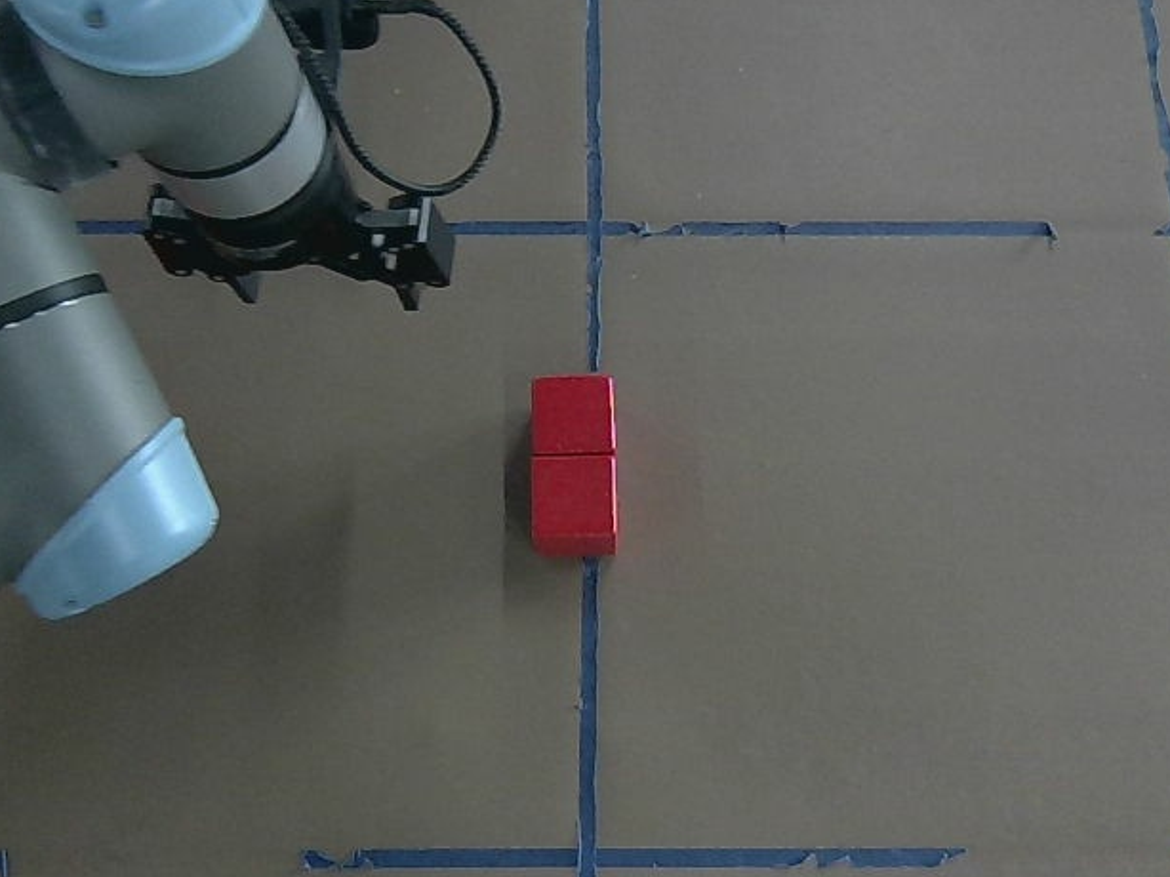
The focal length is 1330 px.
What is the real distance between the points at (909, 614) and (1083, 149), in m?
0.357
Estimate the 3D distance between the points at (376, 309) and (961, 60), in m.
0.446
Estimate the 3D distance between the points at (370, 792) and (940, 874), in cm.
32.8
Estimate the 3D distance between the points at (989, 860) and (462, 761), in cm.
30.8
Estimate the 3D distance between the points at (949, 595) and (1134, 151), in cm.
35.1
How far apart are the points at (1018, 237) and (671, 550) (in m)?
0.320
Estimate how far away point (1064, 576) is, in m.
0.819
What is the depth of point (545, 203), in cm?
90.3
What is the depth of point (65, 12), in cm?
43.8
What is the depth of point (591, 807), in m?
0.766
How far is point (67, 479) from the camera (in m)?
0.469
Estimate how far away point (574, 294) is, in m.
0.883
